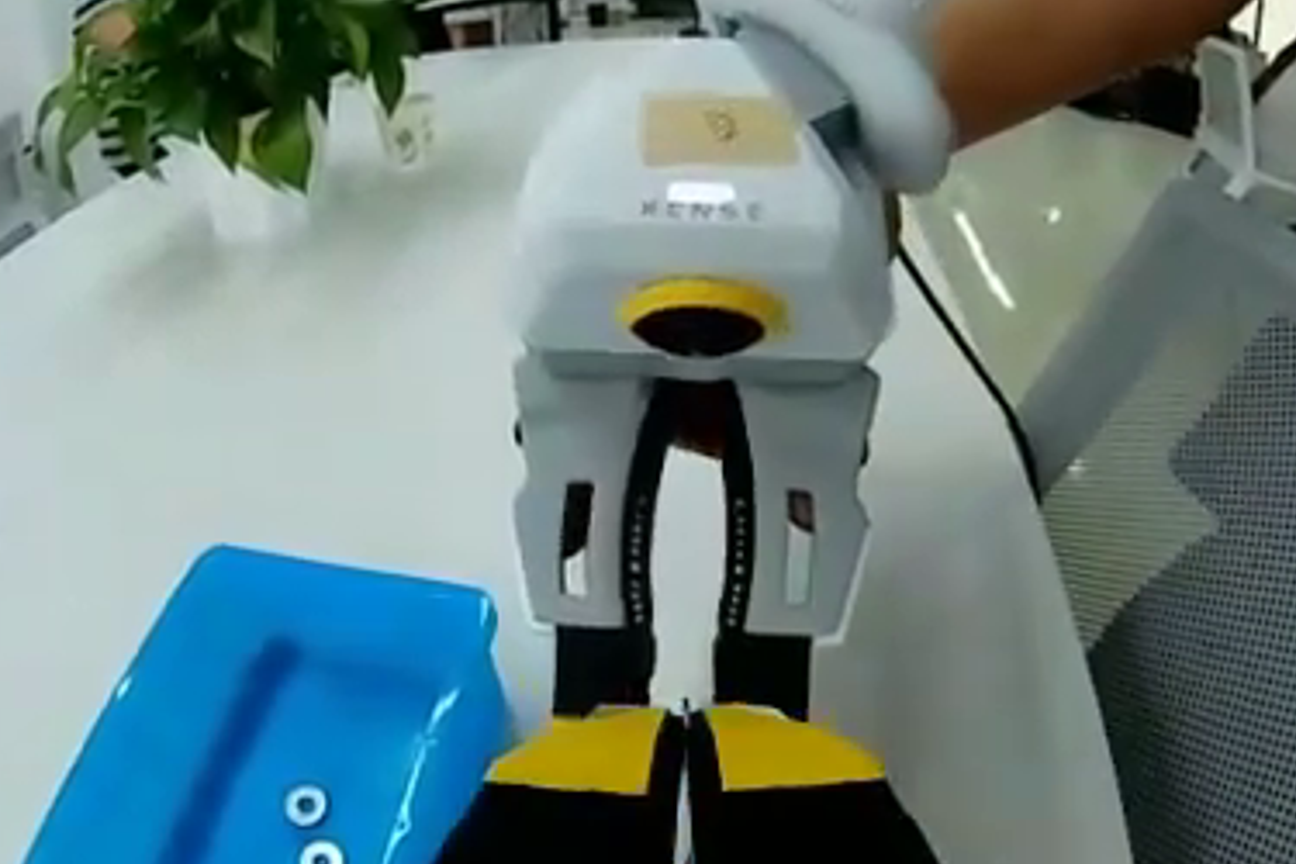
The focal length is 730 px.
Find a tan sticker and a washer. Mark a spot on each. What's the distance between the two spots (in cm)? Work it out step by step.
Tan sticker: pixel (689, 126), depth ≈ 11.4 cm
Washer: pixel (323, 858), depth ≈ 17.5 cm
Gap across the image ≈ 22.6 cm
Depth gap = 17.5 − 11.4 = 6.1 cm
Total distance = √(gap across the image² + depth gap²) = √(22.6² + 6.1²) = 23.4 cm
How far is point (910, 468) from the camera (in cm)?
34.0
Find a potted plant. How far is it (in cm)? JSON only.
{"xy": [274, 5], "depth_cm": 45.5}
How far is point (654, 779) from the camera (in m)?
0.088
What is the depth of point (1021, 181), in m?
3.106
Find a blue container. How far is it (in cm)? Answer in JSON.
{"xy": [285, 672], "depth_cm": 23.9}
